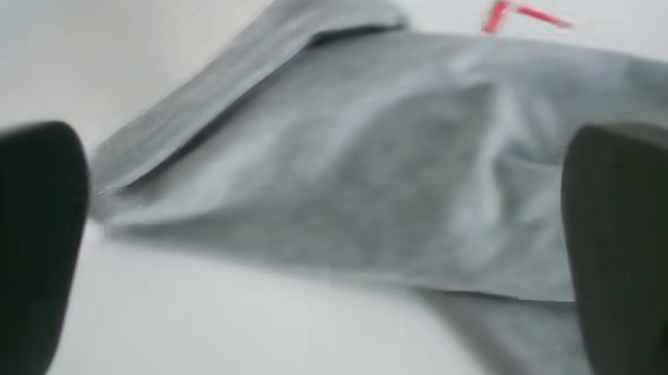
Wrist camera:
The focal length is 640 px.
Measured from the camera, the t-shirt seen at x=425, y=161 is 33.5 cm away.
Between the point at x=45, y=47 and the point at x=212, y=266, the one closer to the camera is the point at x=212, y=266.
Measured from the camera, the farther of the point at x=449, y=96 and the point at x=648, y=165 is the point at x=449, y=96.
The depth of the point at x=281, y=233 is 34.0 cm.
Relative to the camera, the point at x=27, y=303 sits at a depth of 8.9 cm.
Seen from the camera, the point at x=321, y=316 lies at a depth of 32.8 cm.
